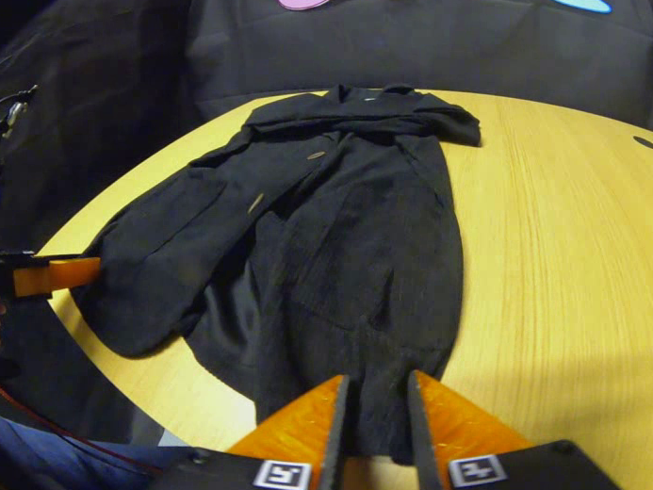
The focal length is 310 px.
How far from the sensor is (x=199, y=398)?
0.488 ft

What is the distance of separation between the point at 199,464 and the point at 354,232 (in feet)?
0.62

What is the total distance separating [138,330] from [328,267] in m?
0.15

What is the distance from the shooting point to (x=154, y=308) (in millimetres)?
204

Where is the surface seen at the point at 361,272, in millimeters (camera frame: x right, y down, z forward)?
(22, 19, 193)

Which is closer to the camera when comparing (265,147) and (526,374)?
(526,374)

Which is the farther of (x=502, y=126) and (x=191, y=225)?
(x=502, y=126)

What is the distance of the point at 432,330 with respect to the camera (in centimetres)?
15.4

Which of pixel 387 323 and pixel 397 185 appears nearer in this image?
pixel 387 323

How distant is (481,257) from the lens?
19.4 cm

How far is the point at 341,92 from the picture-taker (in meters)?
0.54

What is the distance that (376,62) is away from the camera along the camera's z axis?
0.72m

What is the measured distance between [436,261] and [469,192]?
10.9cm

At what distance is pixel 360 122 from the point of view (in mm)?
349

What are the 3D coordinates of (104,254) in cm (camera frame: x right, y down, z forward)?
(-23.5, 0.3, 26.4)

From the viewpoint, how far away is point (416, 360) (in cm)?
14.1

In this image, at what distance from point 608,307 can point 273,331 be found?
21.1 cm

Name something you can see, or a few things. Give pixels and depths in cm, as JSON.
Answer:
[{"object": "table", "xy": [619, 267], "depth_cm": 15.5}]
